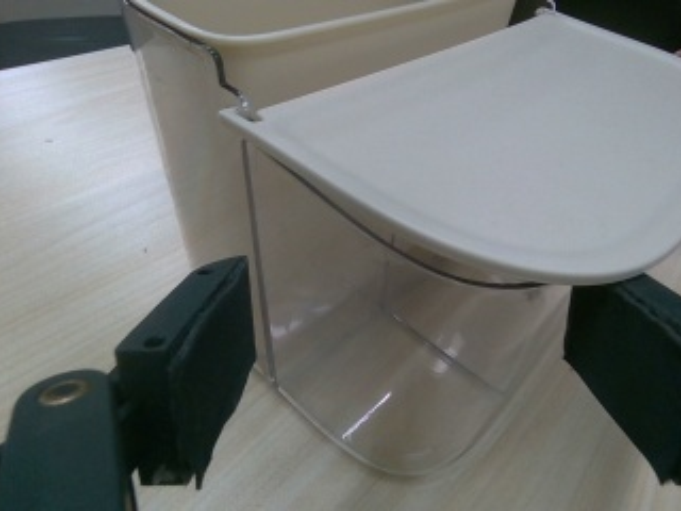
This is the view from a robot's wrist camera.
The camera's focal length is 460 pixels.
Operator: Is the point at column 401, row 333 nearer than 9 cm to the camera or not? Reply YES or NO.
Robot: NO.
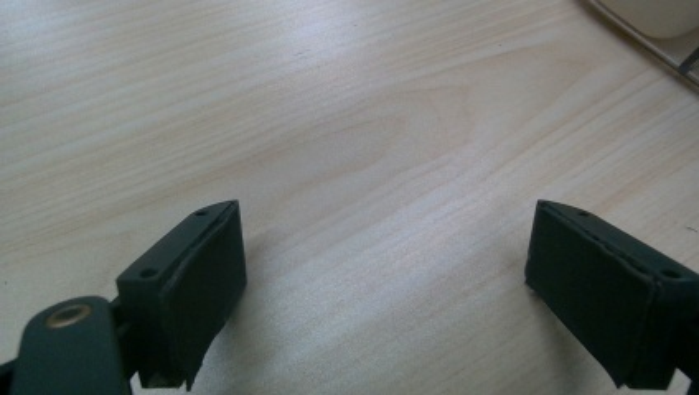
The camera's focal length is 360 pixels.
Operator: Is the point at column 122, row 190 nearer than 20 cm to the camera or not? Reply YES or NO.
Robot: YES.
